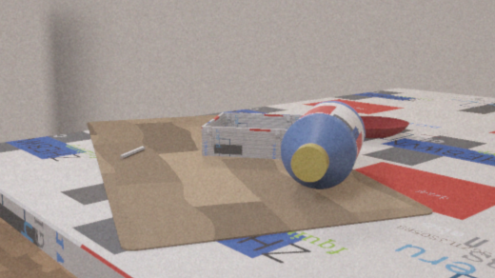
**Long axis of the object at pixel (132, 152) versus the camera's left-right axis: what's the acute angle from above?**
70 deg

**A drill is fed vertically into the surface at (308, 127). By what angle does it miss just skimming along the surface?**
51 deg

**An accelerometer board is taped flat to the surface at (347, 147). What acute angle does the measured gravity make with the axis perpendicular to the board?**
76 deg

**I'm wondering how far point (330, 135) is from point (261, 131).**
146 mm

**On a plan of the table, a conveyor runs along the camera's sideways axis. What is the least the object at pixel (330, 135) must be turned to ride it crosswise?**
16 deg

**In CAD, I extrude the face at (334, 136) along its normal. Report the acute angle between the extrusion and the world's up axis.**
54 deg

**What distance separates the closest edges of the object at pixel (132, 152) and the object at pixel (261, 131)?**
71 mm

